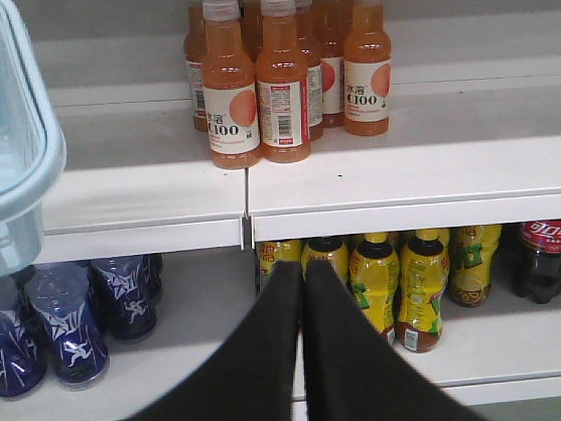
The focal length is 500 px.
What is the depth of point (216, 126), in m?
0.599
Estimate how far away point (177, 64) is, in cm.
79.3
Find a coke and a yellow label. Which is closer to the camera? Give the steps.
Coke: at (547, 239), depth ≈ 75.2 cm
Yellow label: at (423, 273), depth ≈ 66.4 cm
Depths: 66.4 < 75.2
Closer: yellow label
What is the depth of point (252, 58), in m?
0.604
